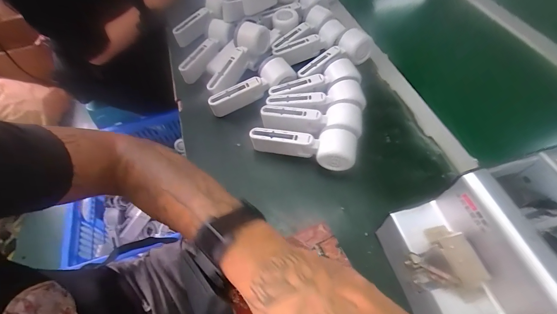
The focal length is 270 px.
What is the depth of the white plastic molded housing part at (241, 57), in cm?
51.4
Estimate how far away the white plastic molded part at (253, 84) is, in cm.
48.9
